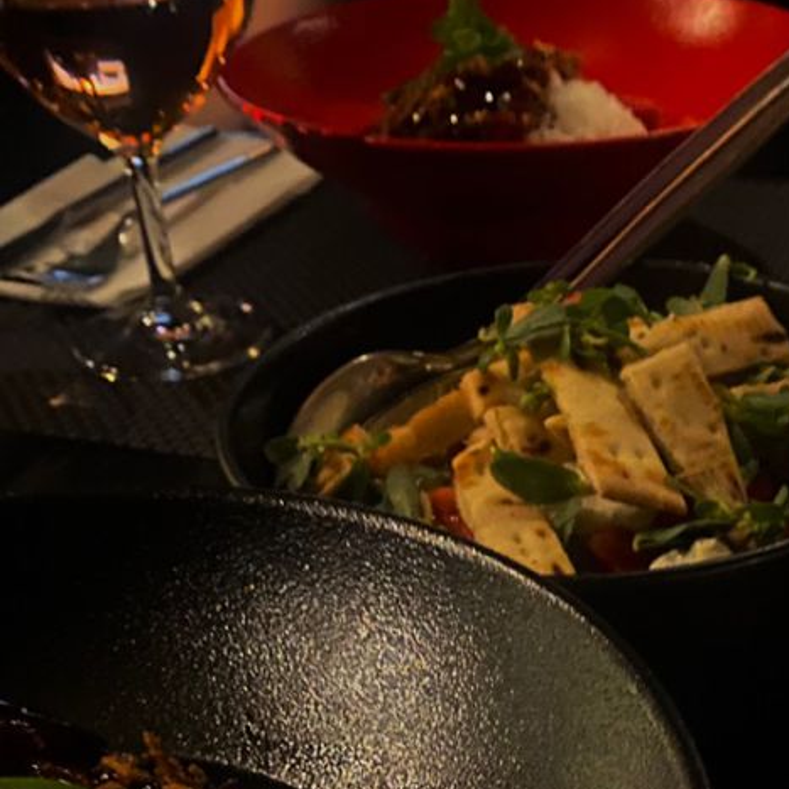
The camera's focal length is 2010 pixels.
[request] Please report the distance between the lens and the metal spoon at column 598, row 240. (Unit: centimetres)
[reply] 61.2 cm
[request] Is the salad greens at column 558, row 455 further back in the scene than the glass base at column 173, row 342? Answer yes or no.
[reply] no
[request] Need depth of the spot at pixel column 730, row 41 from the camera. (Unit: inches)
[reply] 30.5 in
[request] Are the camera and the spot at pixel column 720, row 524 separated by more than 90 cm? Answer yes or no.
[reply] no
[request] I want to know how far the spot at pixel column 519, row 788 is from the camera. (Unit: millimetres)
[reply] 399 mm
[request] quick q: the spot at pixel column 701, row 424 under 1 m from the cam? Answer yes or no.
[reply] yes
